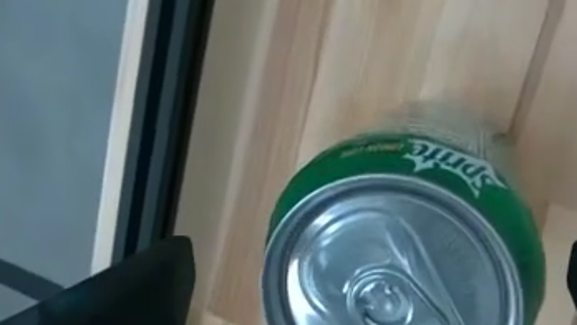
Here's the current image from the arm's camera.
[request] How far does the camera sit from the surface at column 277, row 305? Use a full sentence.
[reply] The camera sees the surface at column 277, row 305 at a depth of 114 millimetres.
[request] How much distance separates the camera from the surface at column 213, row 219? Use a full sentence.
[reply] From where the picture was taken, the surface at column 213, row 219 is about 258 millimetres away.
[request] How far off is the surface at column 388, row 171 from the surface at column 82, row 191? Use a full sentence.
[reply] The surface at column 82, row 191 and the surface at column 388, row 171 sit about 1328 millimetres from each other.
